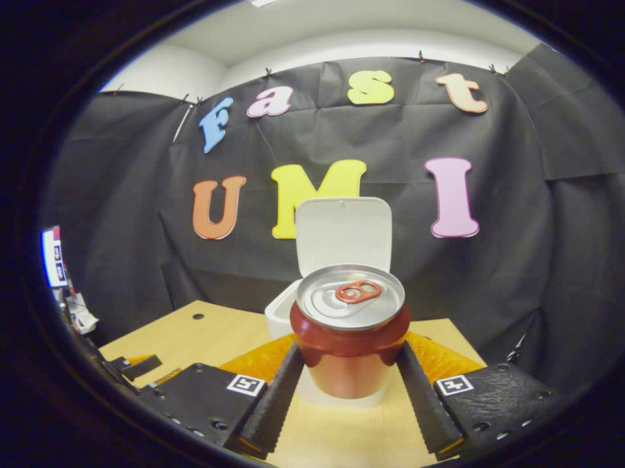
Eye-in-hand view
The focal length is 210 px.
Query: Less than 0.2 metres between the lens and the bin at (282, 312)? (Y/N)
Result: N
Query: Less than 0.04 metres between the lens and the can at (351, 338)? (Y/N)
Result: N
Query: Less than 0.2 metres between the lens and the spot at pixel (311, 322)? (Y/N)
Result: Y
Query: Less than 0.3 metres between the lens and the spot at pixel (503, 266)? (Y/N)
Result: N
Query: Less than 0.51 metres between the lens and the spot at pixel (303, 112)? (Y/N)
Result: N
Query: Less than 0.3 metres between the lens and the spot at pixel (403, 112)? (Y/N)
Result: N
